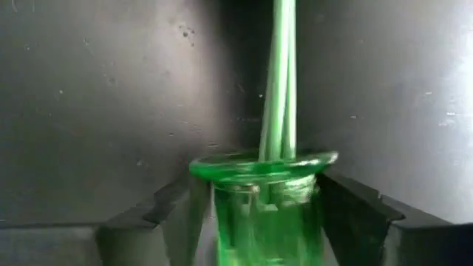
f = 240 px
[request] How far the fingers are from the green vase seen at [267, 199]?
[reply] 2.3 centimeters.
